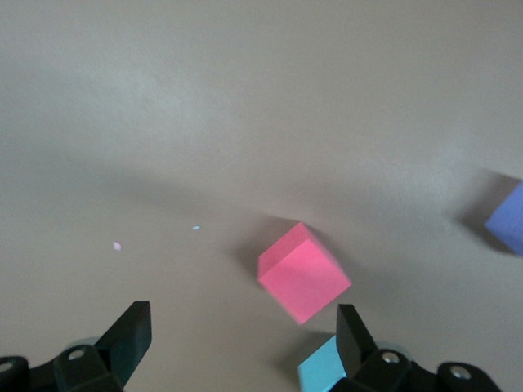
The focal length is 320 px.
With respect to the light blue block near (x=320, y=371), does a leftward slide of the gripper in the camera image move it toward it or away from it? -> away from it
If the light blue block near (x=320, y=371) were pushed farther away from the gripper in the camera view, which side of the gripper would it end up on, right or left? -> right
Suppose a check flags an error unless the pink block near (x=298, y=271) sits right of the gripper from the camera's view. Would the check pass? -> yes
